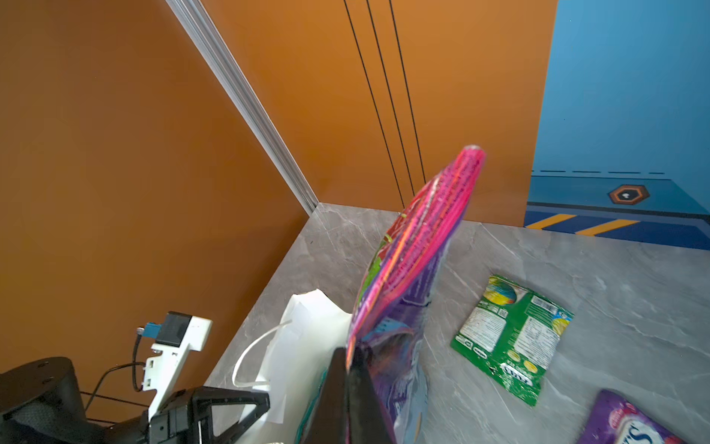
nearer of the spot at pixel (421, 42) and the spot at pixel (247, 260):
The spot at pixel (421, 42)
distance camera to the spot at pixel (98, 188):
43.9 cm
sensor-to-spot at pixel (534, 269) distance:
51.7 cm
